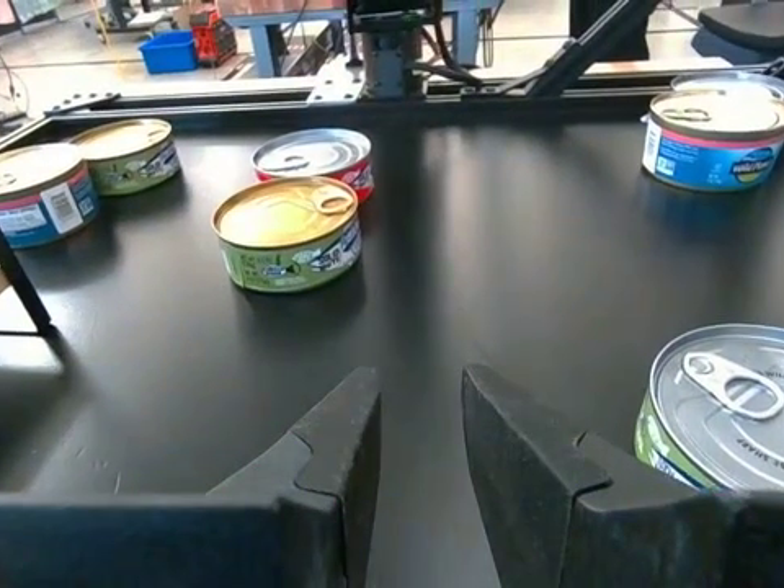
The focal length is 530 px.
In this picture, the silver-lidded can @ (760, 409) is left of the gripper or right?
Right.
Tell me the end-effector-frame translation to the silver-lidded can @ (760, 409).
Right 4.5 inches, then down 1.5 inches, then forward 2.1 inches.
